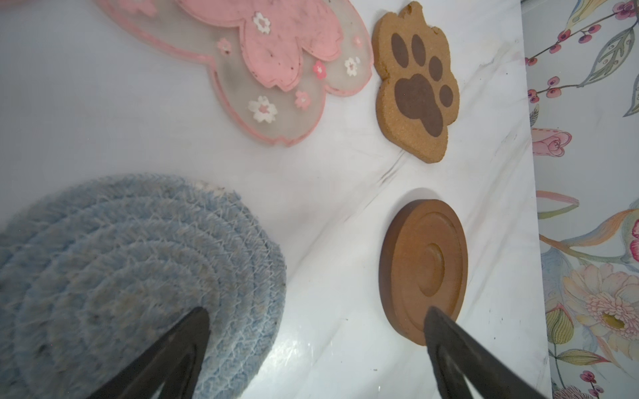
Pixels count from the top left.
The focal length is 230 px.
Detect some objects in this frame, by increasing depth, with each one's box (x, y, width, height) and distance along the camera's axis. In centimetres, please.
- blue woven round placemat: [0, 175, 286, 224], 8.1 cm
- pink flower-shaped coaster: [96, 0, 277, 145], 12.4 cm
- round brown wooden coaster: [379, 200, 89, 145], 18.2 cm
- paw-shaped cork coaster: [372, 2, 87, 161], 18.8 cm

